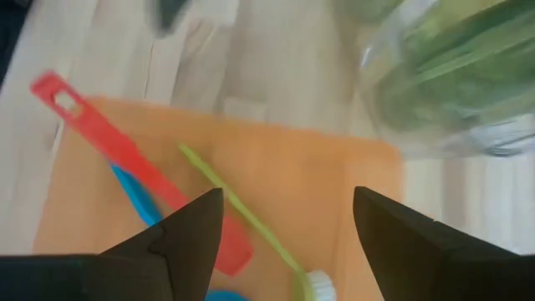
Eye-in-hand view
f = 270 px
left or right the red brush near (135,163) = left
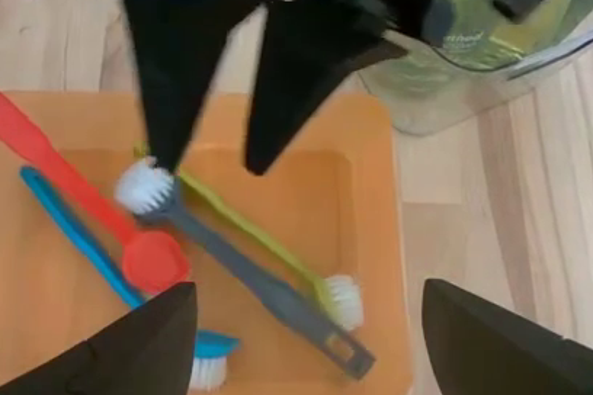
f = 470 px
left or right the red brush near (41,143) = left
